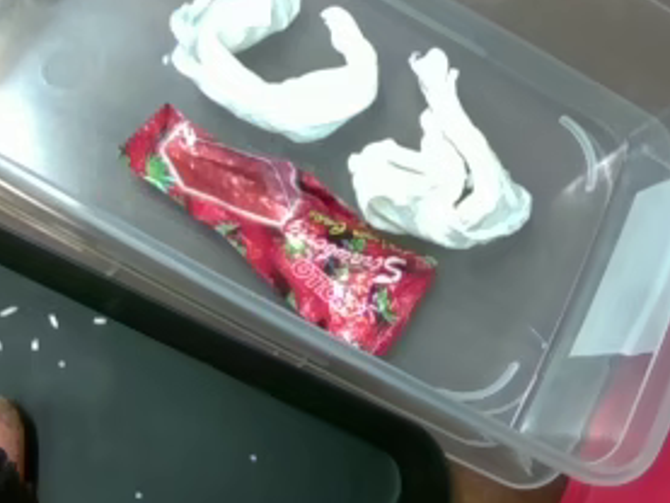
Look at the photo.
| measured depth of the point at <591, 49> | 343mm |
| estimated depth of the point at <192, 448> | 316mm |
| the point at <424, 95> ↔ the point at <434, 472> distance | 161mm |
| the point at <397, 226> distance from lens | 331mm |
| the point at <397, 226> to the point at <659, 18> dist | 135mm |
